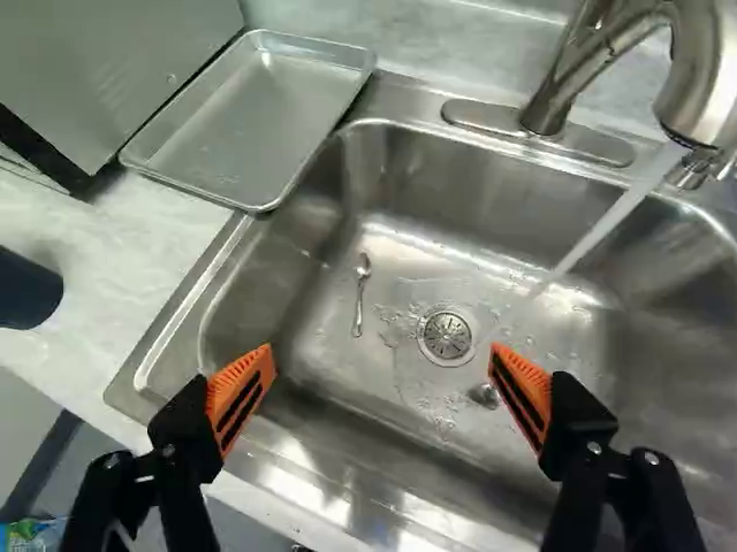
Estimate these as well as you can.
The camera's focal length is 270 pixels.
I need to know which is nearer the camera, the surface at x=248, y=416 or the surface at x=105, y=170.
the surface at x=248, y=416

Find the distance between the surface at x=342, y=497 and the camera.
23.2 cm

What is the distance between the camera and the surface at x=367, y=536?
22.1 cm

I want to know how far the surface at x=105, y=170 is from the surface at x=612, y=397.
79.5 cm

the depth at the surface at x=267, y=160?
36.2 cm

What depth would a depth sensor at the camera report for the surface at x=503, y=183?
40.5 cm

